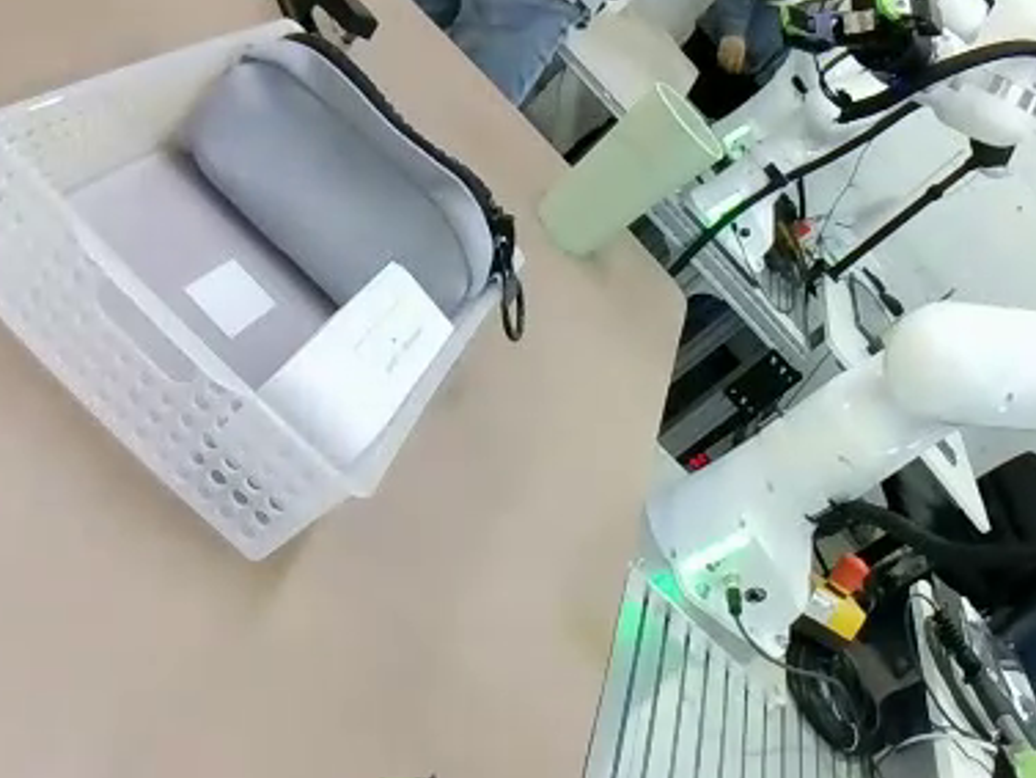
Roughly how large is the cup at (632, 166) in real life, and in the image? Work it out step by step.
True size: about 17.5 cm
Edges: (549, 233), (697, 114)
Size in pixels = sqrt((697 - 549)^2 + (233 - 114)^2) = 190 px
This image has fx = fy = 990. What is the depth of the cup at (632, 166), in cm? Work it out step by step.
Distance = focal length * true size / size in pixels = 990 * 17.5 / 190 = 91.2 cm
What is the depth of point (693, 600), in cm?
98.3
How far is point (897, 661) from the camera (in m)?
1.189
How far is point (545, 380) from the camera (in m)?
0.714
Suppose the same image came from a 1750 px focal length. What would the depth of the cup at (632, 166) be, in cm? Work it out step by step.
Distance = focal length * true size / size in pixels = 1750 * 17.5 / 190 = 161.2 cm
